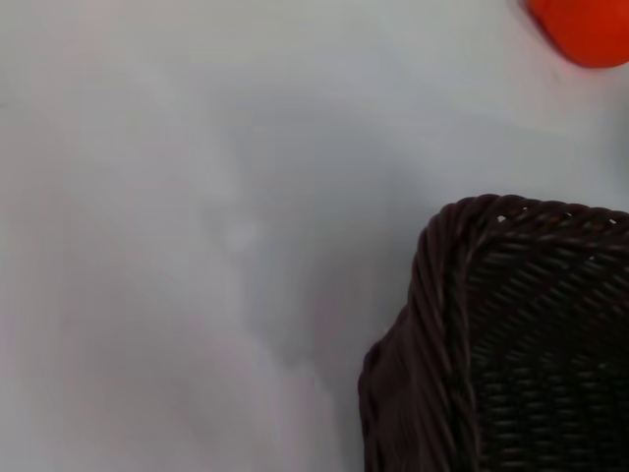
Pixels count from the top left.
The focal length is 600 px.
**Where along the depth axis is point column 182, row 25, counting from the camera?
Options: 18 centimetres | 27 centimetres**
27 centimetres

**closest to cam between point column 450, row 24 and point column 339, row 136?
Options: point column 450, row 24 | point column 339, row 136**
point column 339, row 136

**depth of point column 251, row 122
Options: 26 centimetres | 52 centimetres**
26 centimetres

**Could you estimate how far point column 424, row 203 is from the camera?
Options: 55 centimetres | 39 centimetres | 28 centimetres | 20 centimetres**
28 centimetres

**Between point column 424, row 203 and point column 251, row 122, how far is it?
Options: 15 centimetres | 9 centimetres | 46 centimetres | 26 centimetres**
9 centimetres

